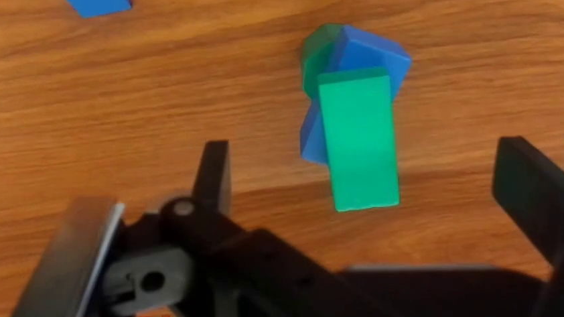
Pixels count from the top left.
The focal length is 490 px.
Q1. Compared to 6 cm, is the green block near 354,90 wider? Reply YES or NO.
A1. NO

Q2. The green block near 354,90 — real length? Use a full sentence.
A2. The longest measurement of the green block near 354,90 is around 6.2 cm.

